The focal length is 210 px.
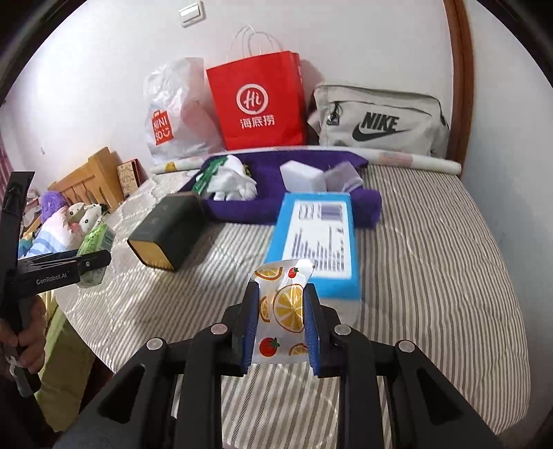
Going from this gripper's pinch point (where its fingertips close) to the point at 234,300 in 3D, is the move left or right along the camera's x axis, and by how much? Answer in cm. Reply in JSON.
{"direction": "left", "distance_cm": 5.7}

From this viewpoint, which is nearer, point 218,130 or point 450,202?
point 450,202

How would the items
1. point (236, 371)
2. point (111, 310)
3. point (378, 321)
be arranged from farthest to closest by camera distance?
point (111, 310), point (378, 321), point (236, 371)

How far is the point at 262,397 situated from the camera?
156 millimetres

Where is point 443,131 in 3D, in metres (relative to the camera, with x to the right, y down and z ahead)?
(0.462, -0.293, 0.419)

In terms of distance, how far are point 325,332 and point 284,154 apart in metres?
0.442

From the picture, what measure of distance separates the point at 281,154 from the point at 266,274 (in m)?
0.389

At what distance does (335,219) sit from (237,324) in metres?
0.178

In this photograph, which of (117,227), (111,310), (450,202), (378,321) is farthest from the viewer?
(117,227)

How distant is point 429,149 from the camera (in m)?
0.403

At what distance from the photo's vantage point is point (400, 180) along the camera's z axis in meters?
0.387

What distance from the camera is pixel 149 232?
259 mm

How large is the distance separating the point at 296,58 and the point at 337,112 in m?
0.188

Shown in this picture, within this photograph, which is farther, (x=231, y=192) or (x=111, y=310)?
(x=231, y=192)

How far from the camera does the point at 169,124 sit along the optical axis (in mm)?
479

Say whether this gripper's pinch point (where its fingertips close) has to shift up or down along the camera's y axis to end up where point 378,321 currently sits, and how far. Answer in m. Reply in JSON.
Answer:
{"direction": "down", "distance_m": 0.055}

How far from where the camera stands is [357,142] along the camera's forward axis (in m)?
0.441

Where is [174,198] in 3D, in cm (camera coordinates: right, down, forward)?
(-17.9, -6.0, 32.1)

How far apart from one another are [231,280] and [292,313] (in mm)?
165

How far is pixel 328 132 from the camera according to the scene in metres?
0.464

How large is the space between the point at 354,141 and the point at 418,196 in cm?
19.9

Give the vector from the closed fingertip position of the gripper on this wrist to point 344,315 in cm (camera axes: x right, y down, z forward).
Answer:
(5.8, 3.8, 5.2)

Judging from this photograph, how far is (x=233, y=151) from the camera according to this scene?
1.666 feet

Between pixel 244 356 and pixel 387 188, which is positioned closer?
pixel 244 356

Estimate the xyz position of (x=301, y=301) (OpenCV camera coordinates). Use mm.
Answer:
(12, 38, 118)

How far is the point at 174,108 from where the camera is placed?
0.453m

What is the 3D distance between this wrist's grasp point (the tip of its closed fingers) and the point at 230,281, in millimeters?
150
